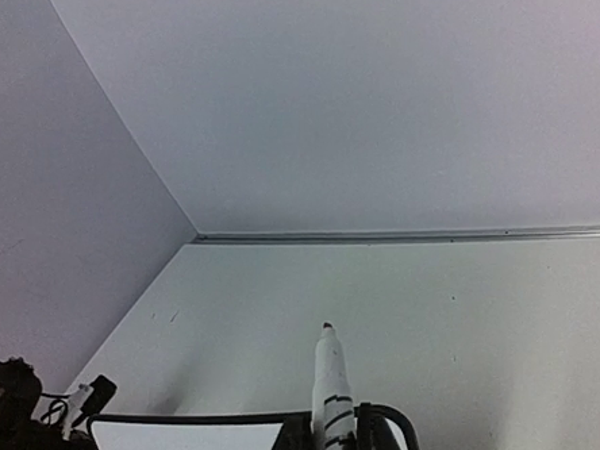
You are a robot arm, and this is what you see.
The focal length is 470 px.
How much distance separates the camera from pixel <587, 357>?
390mm
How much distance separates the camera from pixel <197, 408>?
597mm
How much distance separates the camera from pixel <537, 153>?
508mm
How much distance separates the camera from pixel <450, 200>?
630mm
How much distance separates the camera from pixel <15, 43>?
724mm
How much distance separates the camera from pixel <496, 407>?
406mm
